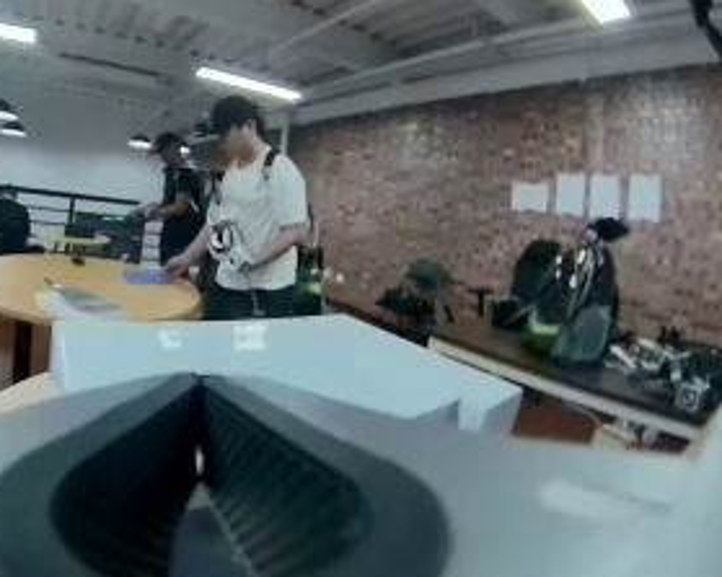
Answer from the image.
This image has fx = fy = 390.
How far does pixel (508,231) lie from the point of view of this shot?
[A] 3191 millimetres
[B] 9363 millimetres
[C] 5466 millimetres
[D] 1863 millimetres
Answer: A
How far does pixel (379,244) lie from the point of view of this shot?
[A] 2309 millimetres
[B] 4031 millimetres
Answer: B
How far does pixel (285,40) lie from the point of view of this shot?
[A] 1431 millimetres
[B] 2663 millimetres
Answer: B
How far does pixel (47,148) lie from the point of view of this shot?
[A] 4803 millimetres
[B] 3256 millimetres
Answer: B
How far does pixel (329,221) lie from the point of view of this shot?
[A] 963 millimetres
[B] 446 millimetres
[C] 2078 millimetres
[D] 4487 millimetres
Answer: D
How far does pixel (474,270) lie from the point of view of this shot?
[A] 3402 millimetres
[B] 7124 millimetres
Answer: A
